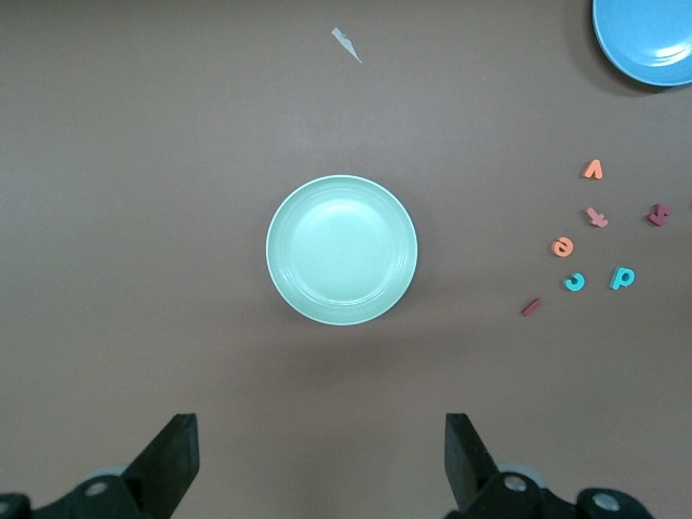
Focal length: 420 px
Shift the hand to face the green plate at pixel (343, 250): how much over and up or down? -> right by 0.001 m, up by 0.045 m
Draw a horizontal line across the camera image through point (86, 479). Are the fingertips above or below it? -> above
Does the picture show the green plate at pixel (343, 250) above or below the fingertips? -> above
